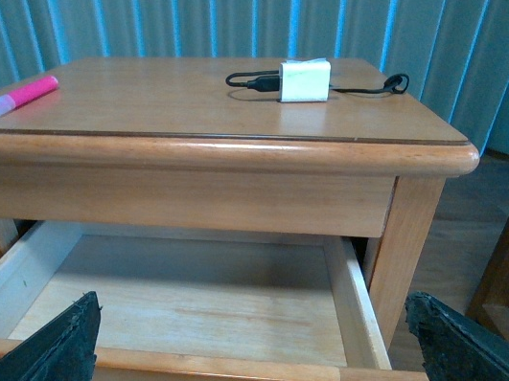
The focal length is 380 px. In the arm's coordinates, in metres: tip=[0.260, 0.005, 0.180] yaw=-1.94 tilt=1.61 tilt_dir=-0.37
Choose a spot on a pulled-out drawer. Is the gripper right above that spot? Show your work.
Pulled-out drawer: pixel (347, 290)
Where the gripper would land: below the picture
Offset right in the picture ≈ 0.110 m
Offset up in the picture ≈ 0.214 m
Picture right, in the arm's axes = (cos(yaw), sin(yaw)) = (cos(-1.94), sin(-1.94)) = (-0.361, -0.933)
Picture up, in the arm's axes = (-sin(yaw), cos(yaw)) = (0.933, -0.361)
Move = offset right × picture right + offset up × picture up = 0.110 × (-0.361, -0.933) + 0.214 × (0.933, -0.361) = (0.160, -0.180) m
New position = tip + move = (0.260, 0.005) + (0.160, -0.180) = (0.420, -0.175) m
Length of the move = √(0.160² + (-0.180)²) = 0.241 m
Lined up (within 0.02 m)? 0.241 ≥ 0.02, so no
